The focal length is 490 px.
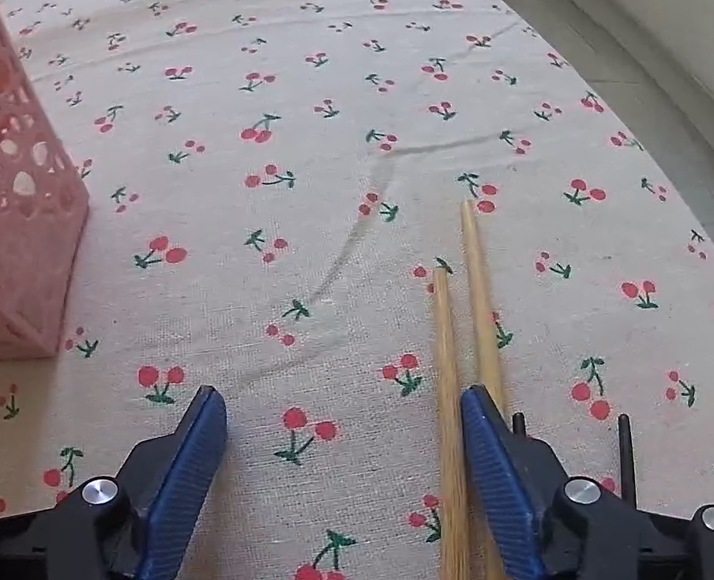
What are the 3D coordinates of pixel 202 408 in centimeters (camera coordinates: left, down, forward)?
(3.6, 2.8, 10.7)

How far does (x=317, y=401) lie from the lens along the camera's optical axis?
0.411 ft

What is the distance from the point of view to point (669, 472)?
0.111m

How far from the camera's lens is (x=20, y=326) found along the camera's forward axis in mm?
112

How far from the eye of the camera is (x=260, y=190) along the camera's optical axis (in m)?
0.163

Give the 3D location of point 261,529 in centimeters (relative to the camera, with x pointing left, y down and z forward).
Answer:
(2.3, 5.8, 10.7)

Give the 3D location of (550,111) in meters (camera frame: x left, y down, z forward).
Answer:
(-0.085, -0.077, 0.191)

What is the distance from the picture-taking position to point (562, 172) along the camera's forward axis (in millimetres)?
171

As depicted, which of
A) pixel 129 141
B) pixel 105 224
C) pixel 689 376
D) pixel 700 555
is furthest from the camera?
pixel 129 141

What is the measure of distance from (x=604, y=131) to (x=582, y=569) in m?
0.184

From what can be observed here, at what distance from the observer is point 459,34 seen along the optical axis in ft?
0.733

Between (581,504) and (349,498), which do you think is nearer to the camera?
(581,504)

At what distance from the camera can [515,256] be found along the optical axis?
0.150 meters

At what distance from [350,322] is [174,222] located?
7.0 centimetres

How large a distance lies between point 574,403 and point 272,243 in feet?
0.337

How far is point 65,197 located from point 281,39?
0.444 ft

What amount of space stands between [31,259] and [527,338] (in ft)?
0.481

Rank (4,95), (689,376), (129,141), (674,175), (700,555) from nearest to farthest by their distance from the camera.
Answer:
(700,555)
(4,95)
(689,376)
(129,141)
(674,175)

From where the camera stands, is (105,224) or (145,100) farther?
(145,100)

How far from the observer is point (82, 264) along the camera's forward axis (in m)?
0.147

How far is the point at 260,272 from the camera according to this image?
146mm

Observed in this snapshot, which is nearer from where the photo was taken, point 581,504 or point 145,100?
point 581,504
